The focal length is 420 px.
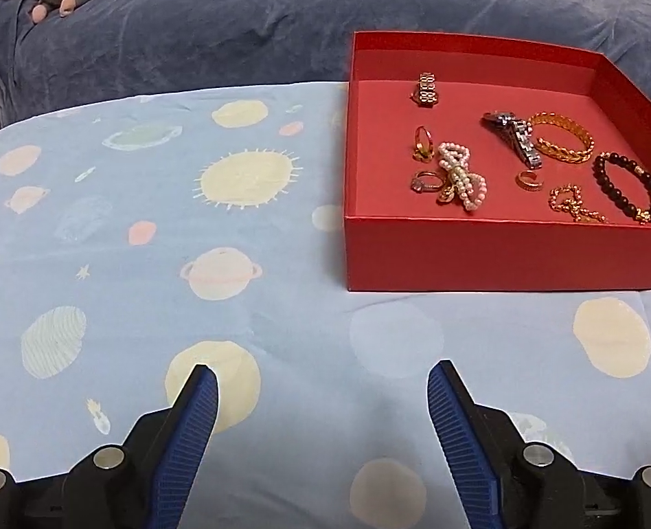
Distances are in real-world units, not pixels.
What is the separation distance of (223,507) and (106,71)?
93.6 cm

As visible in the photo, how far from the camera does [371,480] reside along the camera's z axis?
14.8cm

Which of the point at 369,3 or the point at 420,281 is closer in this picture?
the point at 420,281

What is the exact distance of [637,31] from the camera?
59.8cm

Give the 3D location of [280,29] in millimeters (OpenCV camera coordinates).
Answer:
(-85, -445, 715)

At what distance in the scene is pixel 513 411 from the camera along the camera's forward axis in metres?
0.161

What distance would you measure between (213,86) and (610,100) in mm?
730

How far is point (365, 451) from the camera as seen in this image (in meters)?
0.156

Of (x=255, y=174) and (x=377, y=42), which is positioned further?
(x=377, y=42)

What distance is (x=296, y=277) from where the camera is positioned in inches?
8.46

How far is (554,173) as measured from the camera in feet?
0.853

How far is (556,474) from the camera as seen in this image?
6.6cm

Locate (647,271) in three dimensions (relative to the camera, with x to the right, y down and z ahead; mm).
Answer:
(171, 3, 179)

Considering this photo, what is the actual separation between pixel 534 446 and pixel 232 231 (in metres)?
0.198

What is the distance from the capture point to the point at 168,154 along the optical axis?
29.8 cm

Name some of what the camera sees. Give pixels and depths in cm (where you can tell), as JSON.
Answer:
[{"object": "dark bead bracelet", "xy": [626, 186]}, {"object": "red tray", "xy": [527, 258], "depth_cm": 18.0}, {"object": "pearl bracelet", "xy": [461, 172]}, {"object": "gold bangle", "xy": [561, 136]}, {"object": "silver watch", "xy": [518, 136], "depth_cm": 26.8}, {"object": "gold chain", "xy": [572, 204]}]

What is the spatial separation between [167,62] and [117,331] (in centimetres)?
75.9

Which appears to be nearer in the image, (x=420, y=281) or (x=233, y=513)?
(x=233, y=513)
